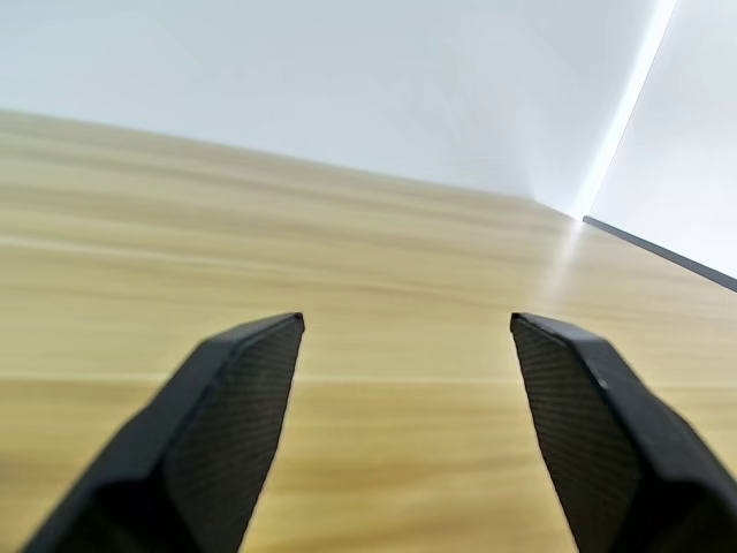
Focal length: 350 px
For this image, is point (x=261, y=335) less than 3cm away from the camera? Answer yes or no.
no
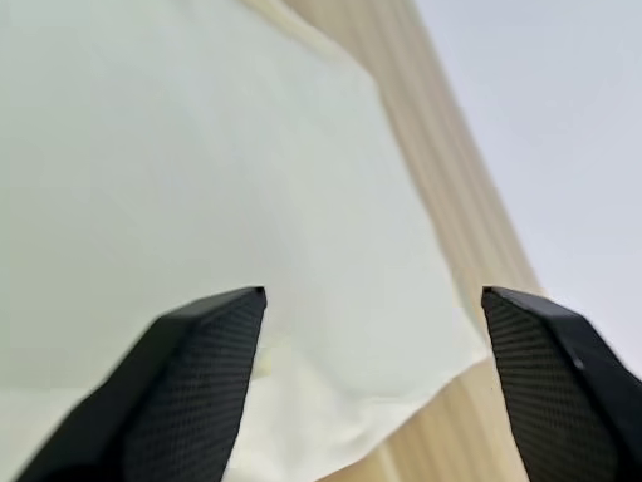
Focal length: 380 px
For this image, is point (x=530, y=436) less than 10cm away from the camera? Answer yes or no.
yes
